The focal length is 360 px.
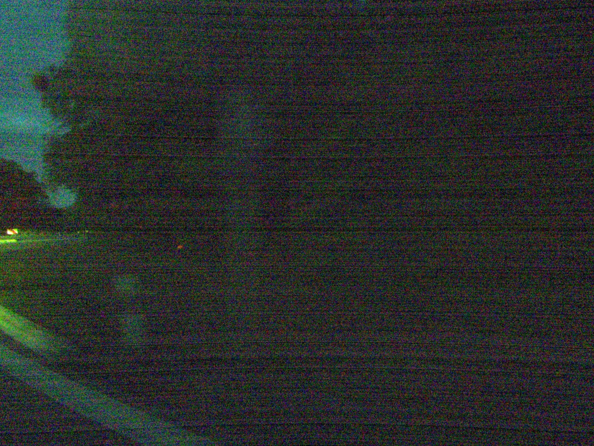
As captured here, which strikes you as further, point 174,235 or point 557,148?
point 174,235

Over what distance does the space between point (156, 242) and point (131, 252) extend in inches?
64.4

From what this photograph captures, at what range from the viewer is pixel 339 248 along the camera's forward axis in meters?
7.03

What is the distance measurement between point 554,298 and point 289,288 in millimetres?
4347

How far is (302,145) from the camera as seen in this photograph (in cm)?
827

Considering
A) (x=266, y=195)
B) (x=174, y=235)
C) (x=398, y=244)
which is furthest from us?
(x=174, y=235)

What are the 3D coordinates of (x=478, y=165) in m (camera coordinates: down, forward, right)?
(-0.87, 5.64, 2.87)

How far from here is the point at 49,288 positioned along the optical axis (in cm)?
940

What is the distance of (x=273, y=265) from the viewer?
8.23 meters

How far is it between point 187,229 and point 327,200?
4834 mm

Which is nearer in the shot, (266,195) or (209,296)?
(209,296)

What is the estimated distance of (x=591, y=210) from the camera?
5.09 metres

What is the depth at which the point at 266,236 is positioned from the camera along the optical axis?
7862 millimetres

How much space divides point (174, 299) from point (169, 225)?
433cm

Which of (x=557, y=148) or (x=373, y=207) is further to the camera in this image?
(x=373, y=207)

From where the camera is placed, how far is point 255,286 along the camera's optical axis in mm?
7605

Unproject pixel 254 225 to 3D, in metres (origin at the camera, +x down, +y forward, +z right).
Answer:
(0.05, 7.98, -0.91)

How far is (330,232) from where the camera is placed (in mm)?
7020

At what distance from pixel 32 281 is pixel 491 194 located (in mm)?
12031

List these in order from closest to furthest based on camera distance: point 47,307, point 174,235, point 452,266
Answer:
1. point 452,266
2. point 47,307
3. point 174,235

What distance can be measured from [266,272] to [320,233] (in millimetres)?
1585

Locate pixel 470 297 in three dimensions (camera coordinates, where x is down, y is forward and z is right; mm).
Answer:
(1089, 5418, 2665)

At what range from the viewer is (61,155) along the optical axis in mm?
14634
